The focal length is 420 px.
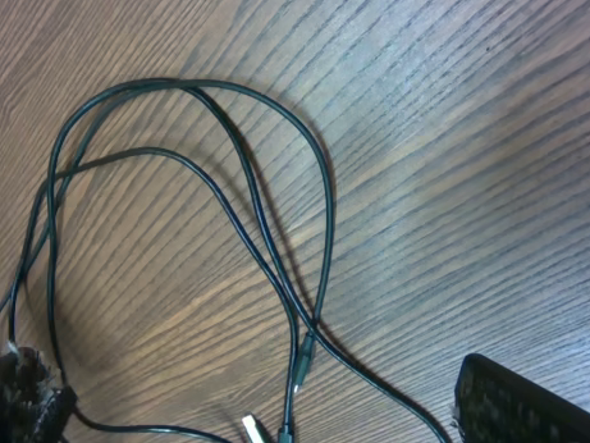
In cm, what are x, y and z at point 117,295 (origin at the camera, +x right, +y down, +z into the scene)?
(-14.0, 5.8, 31.6)

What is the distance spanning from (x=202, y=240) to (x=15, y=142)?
0.18m

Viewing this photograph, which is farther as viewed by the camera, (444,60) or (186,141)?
(186,141)

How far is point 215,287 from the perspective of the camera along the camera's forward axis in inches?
11.13

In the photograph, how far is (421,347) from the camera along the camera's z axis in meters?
0.25

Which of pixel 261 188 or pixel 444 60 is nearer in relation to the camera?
pixel 444 60

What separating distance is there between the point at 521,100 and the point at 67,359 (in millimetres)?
393

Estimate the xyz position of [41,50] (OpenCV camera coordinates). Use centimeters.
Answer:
(-17.8, -12.0, 27.5)

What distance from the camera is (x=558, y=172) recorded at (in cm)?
20.3

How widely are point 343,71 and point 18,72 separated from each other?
0.789ft

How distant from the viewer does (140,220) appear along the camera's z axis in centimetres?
28.8

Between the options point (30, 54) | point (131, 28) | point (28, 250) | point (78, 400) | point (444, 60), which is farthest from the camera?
point (78, 400)

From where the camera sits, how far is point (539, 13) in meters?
0.19

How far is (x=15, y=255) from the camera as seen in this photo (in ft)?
1.12

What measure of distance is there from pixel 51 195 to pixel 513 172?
0.31 m

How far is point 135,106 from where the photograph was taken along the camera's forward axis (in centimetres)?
26.3

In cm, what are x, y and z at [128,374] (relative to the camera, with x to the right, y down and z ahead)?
(-14.0, 12.9, 33.6)

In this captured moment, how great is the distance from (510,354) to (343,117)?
156mm

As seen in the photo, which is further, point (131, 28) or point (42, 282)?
point (42, 282)

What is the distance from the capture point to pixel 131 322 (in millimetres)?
319

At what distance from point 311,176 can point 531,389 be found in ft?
0.57

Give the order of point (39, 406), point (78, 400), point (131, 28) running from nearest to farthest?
point (39, 406) → point (131, 28) → point (78, 400)

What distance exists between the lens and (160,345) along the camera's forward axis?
1.035 ft
